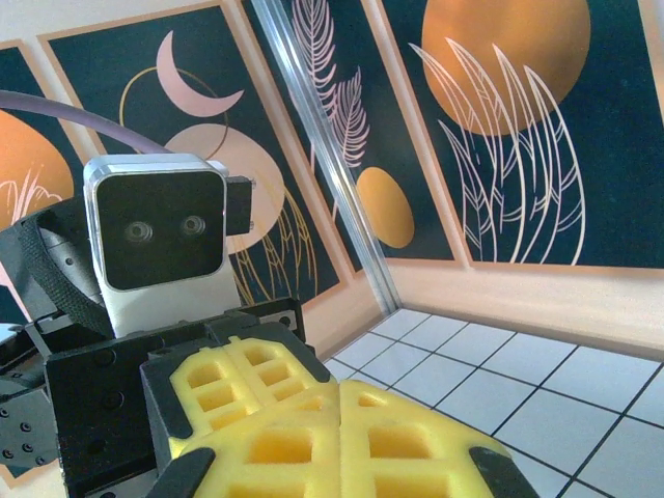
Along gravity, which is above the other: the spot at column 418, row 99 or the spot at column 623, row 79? the spot at column 418, row 99
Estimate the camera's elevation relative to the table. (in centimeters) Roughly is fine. 38 centimetres
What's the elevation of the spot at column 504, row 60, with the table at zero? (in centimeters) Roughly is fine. 39 centimetres
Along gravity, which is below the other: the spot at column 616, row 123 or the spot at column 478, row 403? the spot at column 478, row 403
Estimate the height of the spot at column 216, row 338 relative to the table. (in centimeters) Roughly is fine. 34 centimetres
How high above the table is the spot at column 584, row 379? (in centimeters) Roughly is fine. 0 centimetres
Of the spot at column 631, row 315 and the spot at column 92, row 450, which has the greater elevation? the spot at column 92, row 450
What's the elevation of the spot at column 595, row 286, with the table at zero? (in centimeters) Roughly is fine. 8 centimetres
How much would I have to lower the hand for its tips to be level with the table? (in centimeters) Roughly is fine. 33 centimetres
